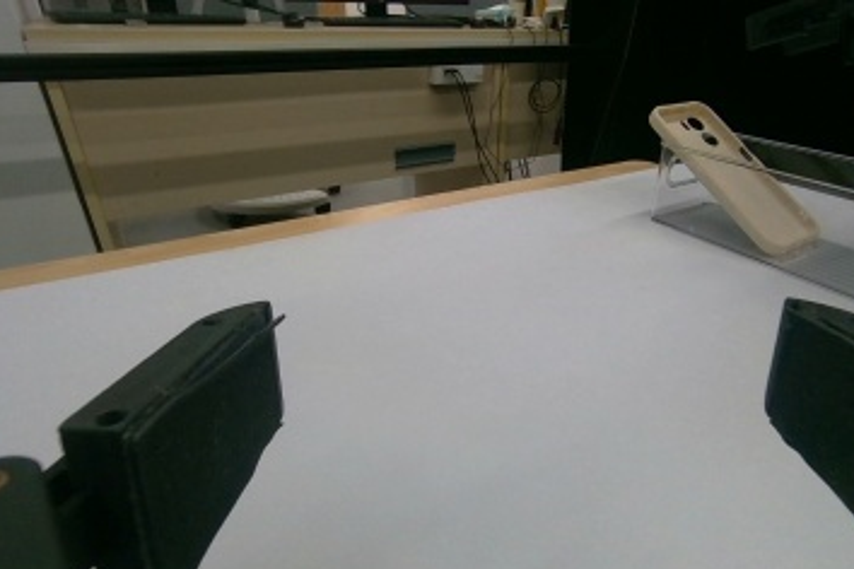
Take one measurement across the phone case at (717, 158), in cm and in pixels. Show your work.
Actual size ≈ 17.0 cm
Endpoints: (668, 104), (797, 246)
Size in pixels = √((797 − 668)² + (246 − 104)²) = 192 px
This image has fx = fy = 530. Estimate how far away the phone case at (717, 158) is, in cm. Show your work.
Depth = focal length × actual size ÷ size in pixels = 530 × 17.0 ÷ 192 = 46.9 cm
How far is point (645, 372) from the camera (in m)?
0.284
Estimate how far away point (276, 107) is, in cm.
135.7
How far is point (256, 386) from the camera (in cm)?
8.3
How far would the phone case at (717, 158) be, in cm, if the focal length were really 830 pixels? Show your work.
Depth = focal length × actual size ÷ size in pixels = 830 × 17.0 ÷ 192 = 73.5 cm
